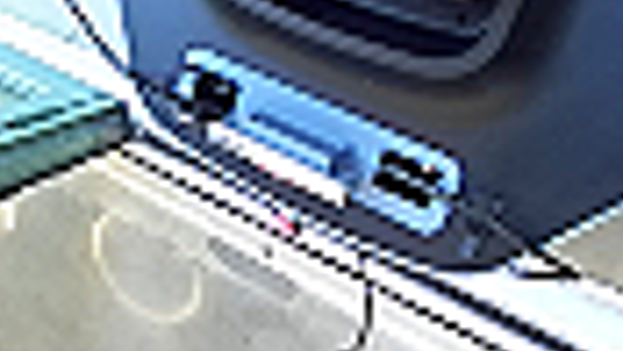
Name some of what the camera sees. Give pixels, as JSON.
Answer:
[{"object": "door track", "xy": [411, 304]}]

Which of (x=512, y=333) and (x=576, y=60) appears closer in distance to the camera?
(x=576, y=60)

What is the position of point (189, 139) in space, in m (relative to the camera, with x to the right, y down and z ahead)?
(-0.095, -0.028, 0.497)

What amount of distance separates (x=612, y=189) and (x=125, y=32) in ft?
1.188

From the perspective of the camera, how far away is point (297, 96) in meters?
0.433

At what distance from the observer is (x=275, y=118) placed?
443 millimetres

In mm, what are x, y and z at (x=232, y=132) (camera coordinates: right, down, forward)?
(-55, -30, 449)

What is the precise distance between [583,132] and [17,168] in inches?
27.20

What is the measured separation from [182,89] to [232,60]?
0.046 metres

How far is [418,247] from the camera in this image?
0.420 m

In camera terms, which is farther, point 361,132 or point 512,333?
point 512,333

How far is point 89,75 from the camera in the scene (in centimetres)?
92.6

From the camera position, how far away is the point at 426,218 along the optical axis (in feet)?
1.338

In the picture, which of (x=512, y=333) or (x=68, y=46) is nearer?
(x=512, y=333)

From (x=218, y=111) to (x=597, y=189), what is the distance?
0.820ft

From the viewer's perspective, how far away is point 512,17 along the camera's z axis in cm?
34.9

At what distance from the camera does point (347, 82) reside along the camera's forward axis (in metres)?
0.420

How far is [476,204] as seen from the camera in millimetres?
399
